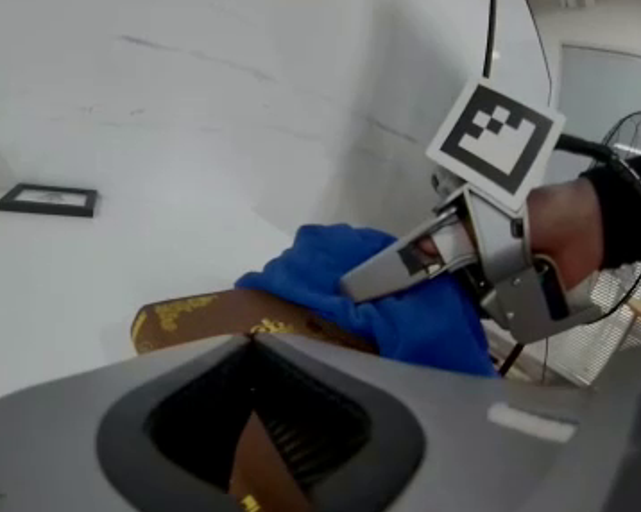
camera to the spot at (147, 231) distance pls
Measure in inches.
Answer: 13.4 inches.
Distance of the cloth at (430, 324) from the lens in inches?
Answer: 7.3 inches.
